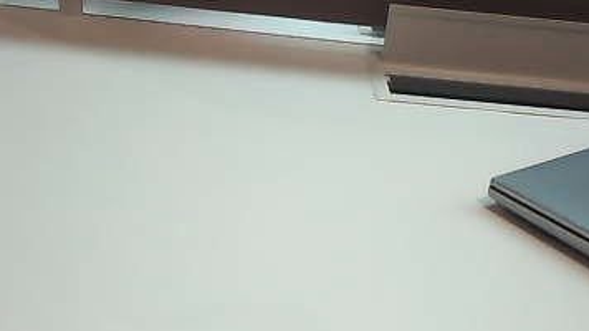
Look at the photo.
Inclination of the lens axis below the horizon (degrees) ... 26
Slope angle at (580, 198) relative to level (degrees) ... 0
